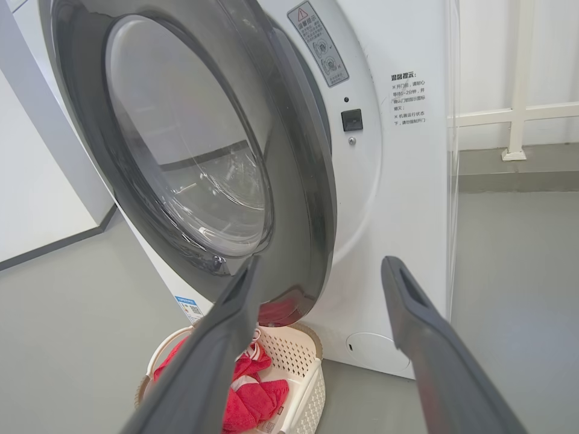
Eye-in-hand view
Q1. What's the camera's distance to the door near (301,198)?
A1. It's 8.5 inches away.

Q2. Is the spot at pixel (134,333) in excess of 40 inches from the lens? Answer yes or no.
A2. No.

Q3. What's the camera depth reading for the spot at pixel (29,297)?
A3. Maybe 45.8 inches.

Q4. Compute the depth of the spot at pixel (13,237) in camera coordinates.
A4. I'd estimate 56.4 inches.

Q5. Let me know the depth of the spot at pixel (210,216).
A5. Depth: 18.9 inches.

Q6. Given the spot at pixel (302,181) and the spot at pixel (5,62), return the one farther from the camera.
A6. My answer is the spot at pixel (5,62).

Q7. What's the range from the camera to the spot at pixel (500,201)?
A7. Maybe 33.5 inches.

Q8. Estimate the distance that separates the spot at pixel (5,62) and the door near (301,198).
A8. It comes to 66.7 inches.

